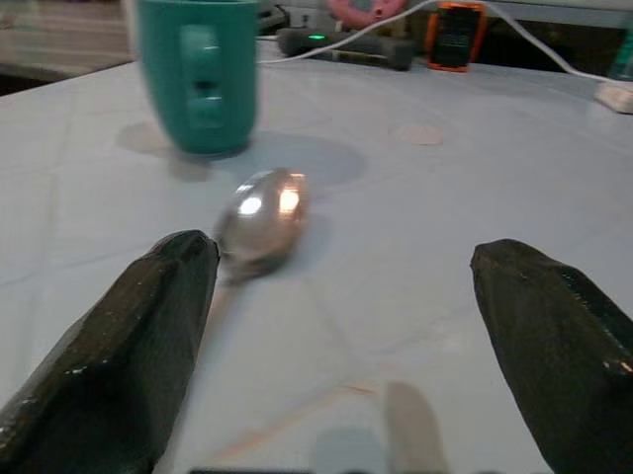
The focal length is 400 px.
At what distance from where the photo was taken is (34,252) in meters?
0.183

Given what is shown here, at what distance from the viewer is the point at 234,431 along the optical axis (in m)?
0.119

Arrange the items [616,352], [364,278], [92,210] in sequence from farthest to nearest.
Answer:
[92,210] → [364,278] → [616,352]

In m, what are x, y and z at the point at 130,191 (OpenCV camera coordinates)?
(-0.107, -0.022, 0.234)

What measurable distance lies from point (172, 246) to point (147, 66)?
193 mm

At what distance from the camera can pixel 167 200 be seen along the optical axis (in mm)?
227

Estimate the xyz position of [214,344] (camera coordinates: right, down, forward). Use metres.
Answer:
(-0.036, 0.042, 0.146)

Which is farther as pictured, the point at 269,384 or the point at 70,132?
the point at 70,132

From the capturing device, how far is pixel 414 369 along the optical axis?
5.58 inches

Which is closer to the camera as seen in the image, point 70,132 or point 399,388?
point 399,388

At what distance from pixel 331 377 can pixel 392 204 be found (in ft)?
0.417

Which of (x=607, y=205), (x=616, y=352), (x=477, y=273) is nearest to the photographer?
(x=616, y=352)

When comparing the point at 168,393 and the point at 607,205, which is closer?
the point at 168,393

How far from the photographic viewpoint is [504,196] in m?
0.256

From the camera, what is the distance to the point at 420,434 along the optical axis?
122mm

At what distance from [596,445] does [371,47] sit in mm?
561

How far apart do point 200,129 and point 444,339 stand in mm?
193

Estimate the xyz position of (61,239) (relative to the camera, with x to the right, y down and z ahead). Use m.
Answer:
(-0.121, 0.005, 0.192)

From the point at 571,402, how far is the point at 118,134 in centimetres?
32.3

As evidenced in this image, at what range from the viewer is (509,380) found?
84mm

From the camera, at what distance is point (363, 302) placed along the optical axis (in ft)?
0.552

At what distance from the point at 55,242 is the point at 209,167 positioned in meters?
0.103

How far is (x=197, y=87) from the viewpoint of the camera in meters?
0.224
